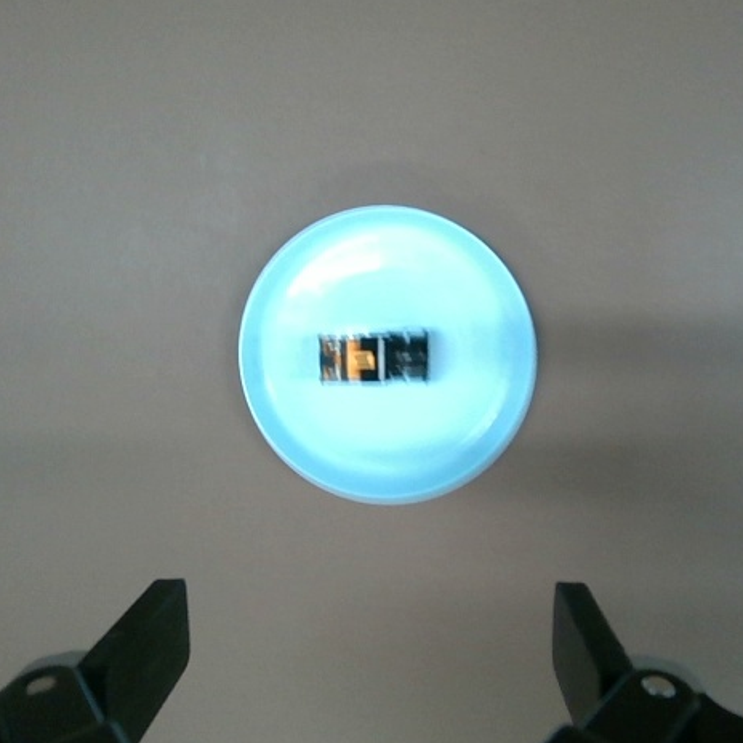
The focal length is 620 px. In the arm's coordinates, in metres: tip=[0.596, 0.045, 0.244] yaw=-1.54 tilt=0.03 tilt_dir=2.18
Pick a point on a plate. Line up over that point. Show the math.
Plate: at (391, 455)
Where the gripper would land: (404, 436)
Offset right in the picture: about -0.008 m
Offset up in the picture: about -0.013 m
Picture right, in the arm's axes = (cos(yaw), sin(yaw)) = (cos(-1.54), sin(-1.54)) = (0.031, -1.000)
Picture up, in the arm's axes = (-sin(yaw), cos(yaw)) = (1.000, 0.031)
Move = offset right * picture right + offset up * picture up = -0.008 * (0.031, -1.000) + (-0.013) * (1.000, 0.031) = (-0.013, 0.008) m
Target = tip + move = (0.596, 0.045) + (-0.013, 0.008) = (0.583, 0.053) m
Distance to move = sqrt((-0.013)^2 + 0.008^2) = 0.015 m
Lined up before the move (within 0.02 m)? 0.015 < 0.02, so yes
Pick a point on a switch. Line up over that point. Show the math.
Switch: at (370, 359)
Where the gripper would land: (404, 436)
Offset right in the picture: about -0.018 m
Offset up in the picture: about 0.053 m
Picture right, in the arm's axes = (cos(yaw), sin(yaw)) = (cos(-1.54), sin(-1.54)) = (0.031, -1.000)
Picture up, in the arm's axes = (-sin(yaw), cos(yaw)) = (1.000, 0.031)
Move = offset right * picture right + offset up * picture up = -0.018 * (0.031, -1.000) + 0.053 * (1.000, 0.031) = (0.052, 0.020) m
Target = tip + move = (0.596, 0.045) + (0.052, 0.020) = (0.648, 0.065) m
Distance to move = sqrt(0.052^2 + 0.020^2) = 0.056 m
Lined up before the move (within 0.02 m)? 0.056 >= 0.02, so no
